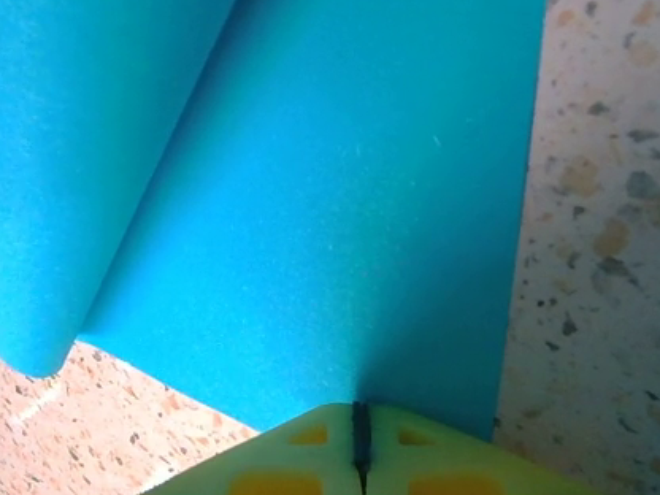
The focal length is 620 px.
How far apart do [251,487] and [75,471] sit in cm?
11.7

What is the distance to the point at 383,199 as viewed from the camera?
7.6cm

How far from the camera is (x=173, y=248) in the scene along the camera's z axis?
0.104m

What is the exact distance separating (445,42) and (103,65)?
0.039 metres

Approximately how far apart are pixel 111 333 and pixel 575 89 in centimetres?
10.2

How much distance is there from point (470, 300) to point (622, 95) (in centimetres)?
3.0

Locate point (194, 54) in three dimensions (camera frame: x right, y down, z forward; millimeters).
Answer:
(-17, -24, 77)

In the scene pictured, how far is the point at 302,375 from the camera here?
0.099m

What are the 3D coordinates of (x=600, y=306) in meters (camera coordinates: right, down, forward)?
(0.029, 0.006, 0.066)

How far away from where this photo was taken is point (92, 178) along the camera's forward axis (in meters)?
0.083

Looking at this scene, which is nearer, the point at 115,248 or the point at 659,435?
the point at 659,435

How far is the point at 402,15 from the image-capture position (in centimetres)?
6.5

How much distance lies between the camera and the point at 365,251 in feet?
0.266

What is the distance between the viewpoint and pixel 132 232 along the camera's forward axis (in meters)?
0.108

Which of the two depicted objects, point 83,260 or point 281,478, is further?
point 83,260

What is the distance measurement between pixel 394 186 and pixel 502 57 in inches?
0.80

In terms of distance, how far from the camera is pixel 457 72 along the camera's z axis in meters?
0.064

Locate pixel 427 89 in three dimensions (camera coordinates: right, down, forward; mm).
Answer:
(11, -17, 67)

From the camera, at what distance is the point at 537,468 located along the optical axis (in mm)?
72

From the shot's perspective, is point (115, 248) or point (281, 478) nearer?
point (281, 478)

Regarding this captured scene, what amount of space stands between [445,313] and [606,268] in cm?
2.1
